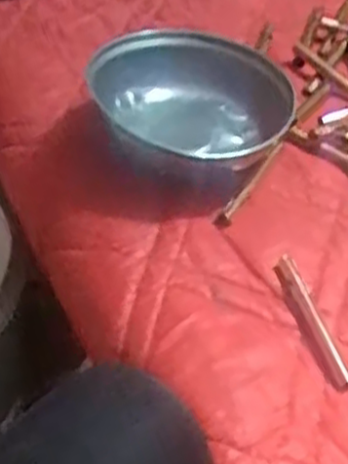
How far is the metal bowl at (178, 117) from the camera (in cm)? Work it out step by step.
Opposite edges: (86, 66), (278, 144)
True size ≈ 14.2 cm
Apparent size = √((278 − 86)² + (144 − 66)²) = 207 px
Focal length ≈ 770 px
Depth = focal length × true size ÷ apparent size = 770 × 14.2 ÷ 207 = 52.8 cm
